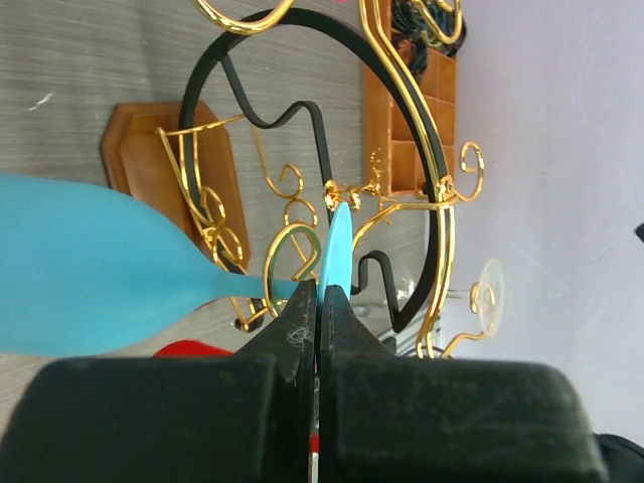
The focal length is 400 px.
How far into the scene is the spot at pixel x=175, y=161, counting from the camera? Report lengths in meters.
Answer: about 0.383 meters
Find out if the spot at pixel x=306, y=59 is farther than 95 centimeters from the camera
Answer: no
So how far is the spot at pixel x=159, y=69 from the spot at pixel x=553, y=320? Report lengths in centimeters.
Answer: about 78.8 centimeters
